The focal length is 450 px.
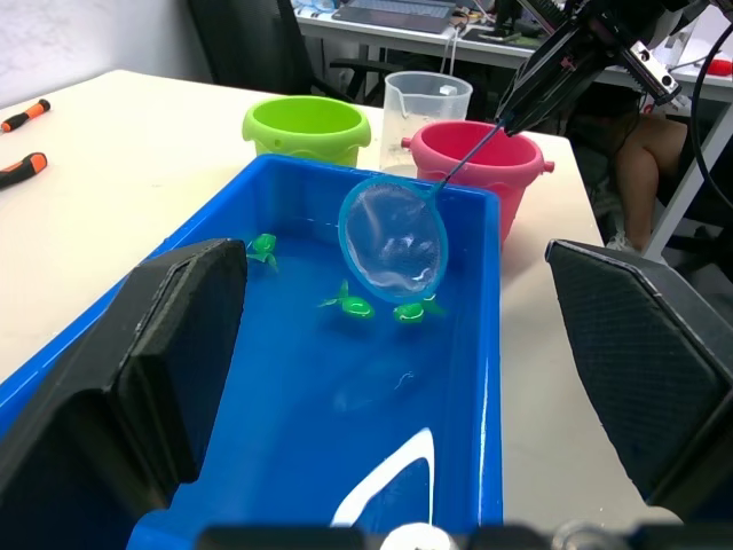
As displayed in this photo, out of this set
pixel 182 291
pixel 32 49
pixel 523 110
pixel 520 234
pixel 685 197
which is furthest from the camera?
pixel 685 197

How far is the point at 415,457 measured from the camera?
0.737ft

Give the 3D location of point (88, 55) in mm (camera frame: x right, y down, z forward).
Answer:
(-469, -371, 747)

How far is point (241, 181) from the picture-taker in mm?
317

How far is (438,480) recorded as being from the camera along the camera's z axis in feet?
0.71

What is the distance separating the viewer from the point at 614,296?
7.3 centimetres

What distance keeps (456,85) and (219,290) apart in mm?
459

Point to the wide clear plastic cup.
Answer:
(426, 103)

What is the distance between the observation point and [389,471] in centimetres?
21.9

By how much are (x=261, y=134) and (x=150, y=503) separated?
344 millimetres

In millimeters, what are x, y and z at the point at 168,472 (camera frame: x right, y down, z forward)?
(-29, 29, 65)

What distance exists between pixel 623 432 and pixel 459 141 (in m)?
0.38

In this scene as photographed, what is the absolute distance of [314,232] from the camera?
370mm

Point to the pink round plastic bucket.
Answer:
(481, 155)

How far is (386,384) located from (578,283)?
0.19 metres

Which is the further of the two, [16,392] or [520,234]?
[520,234]

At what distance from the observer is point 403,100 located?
1.443 ft

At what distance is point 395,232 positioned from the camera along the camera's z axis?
0.930 ft
